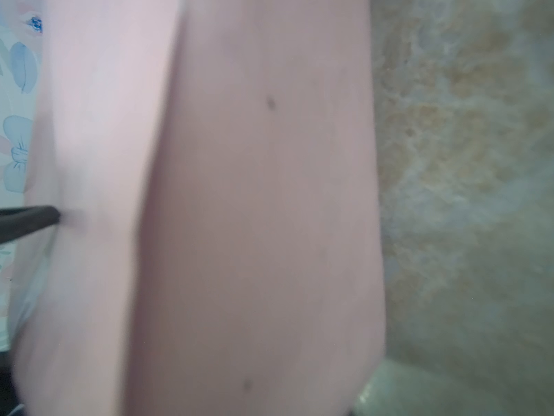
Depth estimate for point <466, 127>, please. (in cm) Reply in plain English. In camera coordinates, point <466, 127> has a depth of 6.7 centimetres.
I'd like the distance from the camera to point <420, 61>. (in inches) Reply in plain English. From the viewpoint of this photo, point <420, 61> is 3.0 inches away.
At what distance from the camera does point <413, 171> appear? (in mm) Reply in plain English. The distance from the camera to point <413, 171> is 74 millimetres.
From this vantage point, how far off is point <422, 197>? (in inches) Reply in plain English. Point <422, 197> lies at roughly 2.8 inches from the camera.
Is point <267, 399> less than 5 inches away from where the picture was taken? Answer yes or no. Yes
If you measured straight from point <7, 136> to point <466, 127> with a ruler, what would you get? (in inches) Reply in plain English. The straight-line distance between point <7, 136> and point <466, 127> is 28.4 inches.
